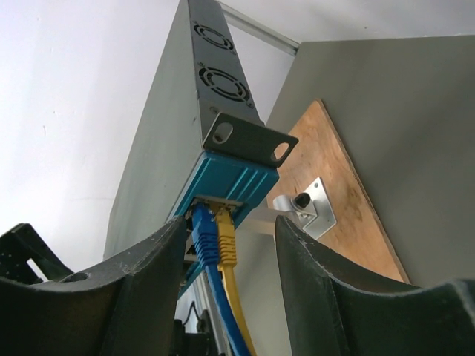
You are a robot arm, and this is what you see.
**What's the approach-axis offset to the metal bracket at column 309, row 206 from the fingertips (cm)? Return JSON.**
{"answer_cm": 20.0}

**Horizontally speaking, is the metal bracket at column 309, row 206 right of the tool tip? Return JSON.**
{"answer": true}

**Tell me the gap between the fingertips and the yellow plug at column 225, row 237. Answer in cm. Return JSON.**
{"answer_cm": 1.0}

**How far left/right must the TCP travel to sit in line with the blue plug at column 203, row 228 (cm)? Return JSON. Count left as positive.**
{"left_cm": 1.4}

